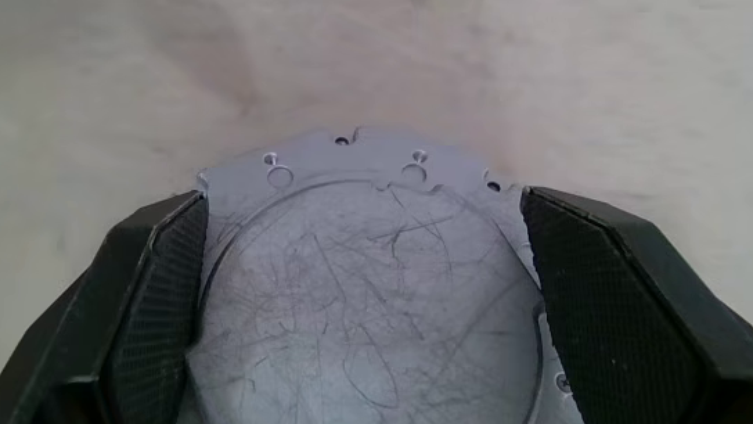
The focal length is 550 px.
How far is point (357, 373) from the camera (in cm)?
8.5
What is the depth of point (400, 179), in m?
0.11
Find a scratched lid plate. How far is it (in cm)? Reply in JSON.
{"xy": [373, 358], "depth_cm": 8.6}
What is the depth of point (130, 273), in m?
0.07
